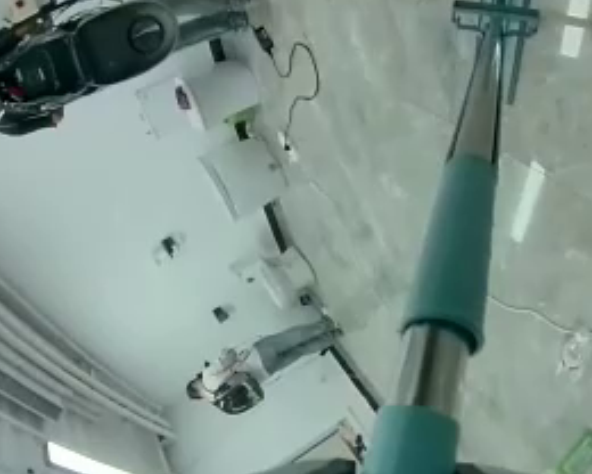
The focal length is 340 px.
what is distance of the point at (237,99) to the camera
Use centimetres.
197.8 centimetres
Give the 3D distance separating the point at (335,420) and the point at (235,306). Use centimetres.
163.4 centimetres
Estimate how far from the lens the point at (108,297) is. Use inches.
121.9 inches
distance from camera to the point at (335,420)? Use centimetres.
342.2 centimetres
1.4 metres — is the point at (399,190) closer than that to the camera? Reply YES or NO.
YES
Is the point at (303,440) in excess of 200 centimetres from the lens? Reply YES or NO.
YES
